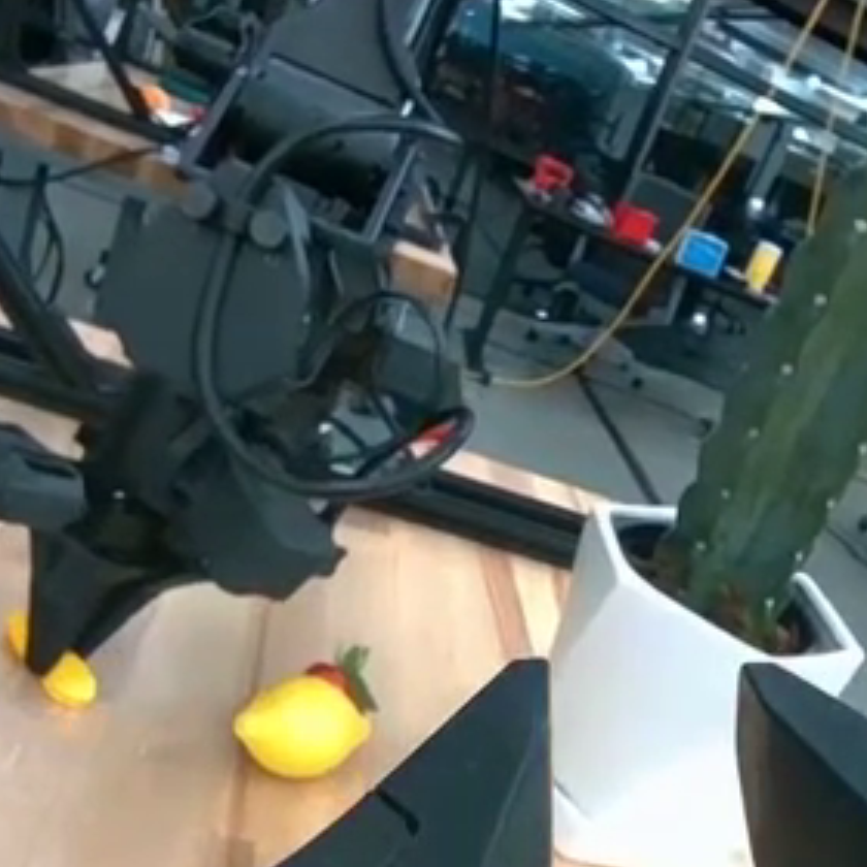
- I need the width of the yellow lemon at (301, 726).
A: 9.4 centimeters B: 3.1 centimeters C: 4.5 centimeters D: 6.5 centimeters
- C
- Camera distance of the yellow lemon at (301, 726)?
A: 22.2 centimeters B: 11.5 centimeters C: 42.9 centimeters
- C
